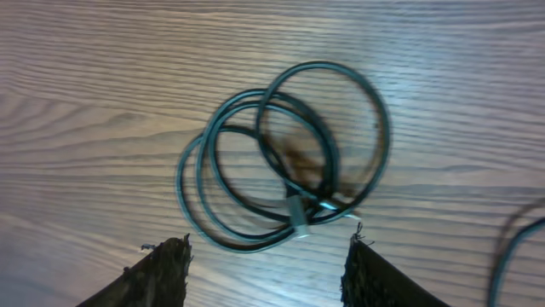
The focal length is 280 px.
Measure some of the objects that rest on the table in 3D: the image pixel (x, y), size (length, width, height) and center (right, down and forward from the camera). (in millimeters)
- coiled black cable: [242, 113], [164, 111, 17], [1, 6, 195] mm

